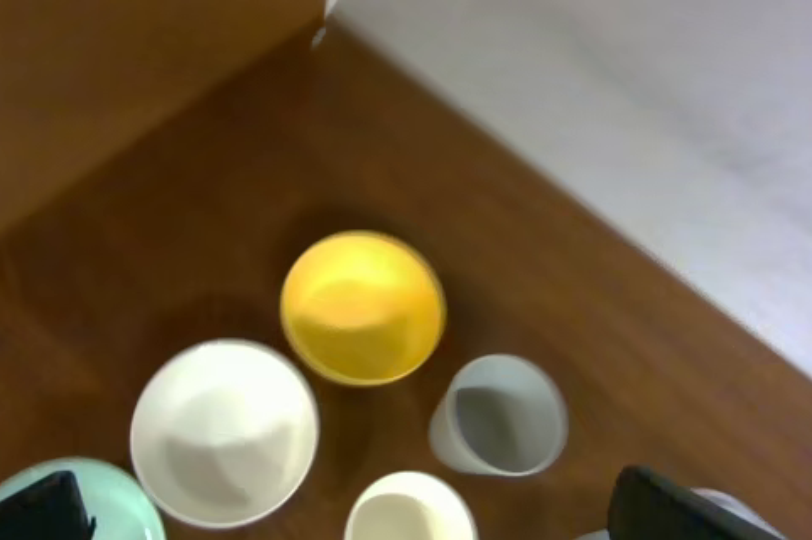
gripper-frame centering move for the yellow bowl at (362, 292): 1 centimetre right; 12 centimetres down
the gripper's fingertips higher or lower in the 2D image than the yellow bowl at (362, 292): lower
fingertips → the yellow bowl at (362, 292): 36 centimetres
